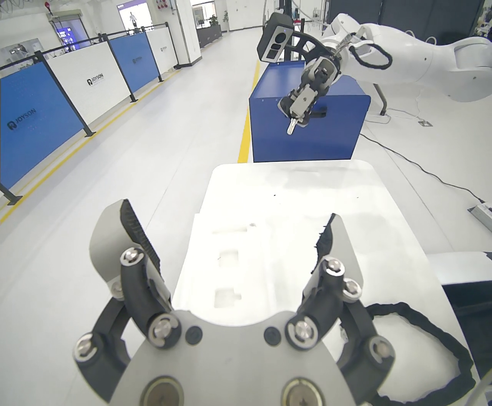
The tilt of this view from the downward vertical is 45°.
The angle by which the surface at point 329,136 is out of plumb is 1°.
